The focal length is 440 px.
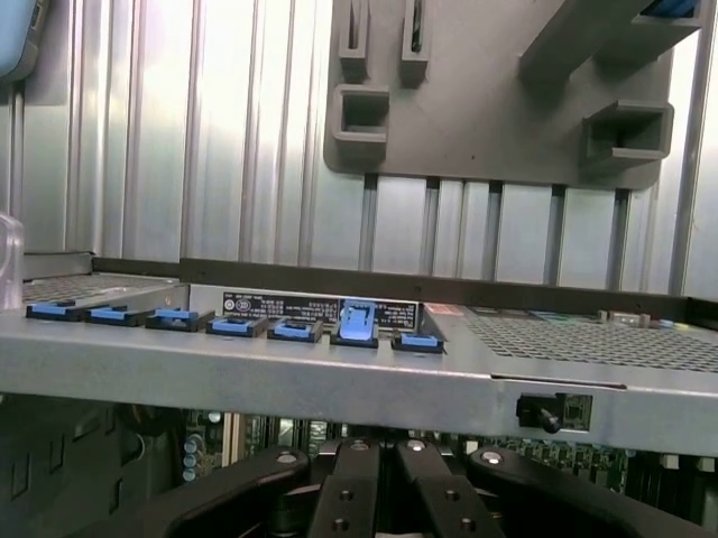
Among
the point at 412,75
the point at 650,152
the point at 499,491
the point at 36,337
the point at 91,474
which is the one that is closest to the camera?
the point at 499,491

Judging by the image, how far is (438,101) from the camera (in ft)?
0.907

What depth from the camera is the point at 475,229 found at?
285 mm

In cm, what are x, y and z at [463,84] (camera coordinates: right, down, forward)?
(6.6, -11.9, 27.6)

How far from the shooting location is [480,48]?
0.274m

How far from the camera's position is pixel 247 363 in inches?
4.77

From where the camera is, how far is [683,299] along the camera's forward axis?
10.35 inches

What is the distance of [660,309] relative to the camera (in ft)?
0.861

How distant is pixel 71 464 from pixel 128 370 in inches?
4.04

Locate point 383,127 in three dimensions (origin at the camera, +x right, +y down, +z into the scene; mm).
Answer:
(15, -91, 271)

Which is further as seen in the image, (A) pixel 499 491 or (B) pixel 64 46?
(B) pixel 64 46

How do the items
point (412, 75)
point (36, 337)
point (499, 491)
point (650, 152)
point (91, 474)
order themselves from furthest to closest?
point (412, 75), point (650, 152), point (91, 474), point (36, 337), point (499, 491)

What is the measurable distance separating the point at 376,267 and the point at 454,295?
5.3 centimetres

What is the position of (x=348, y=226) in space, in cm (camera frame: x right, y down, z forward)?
(-0.6, -3.1, 28.8)

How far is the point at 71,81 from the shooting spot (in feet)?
0.944

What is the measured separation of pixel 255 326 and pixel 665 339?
186 mm

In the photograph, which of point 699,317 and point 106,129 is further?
point 106,129

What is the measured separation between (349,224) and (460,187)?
7.5 centimetres

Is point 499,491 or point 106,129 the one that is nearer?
point 499,491

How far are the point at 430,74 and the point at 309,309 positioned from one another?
166 mm

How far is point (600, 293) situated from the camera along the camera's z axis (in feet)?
0.867

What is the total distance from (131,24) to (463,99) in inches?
8.70

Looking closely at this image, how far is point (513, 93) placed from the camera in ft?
0.900
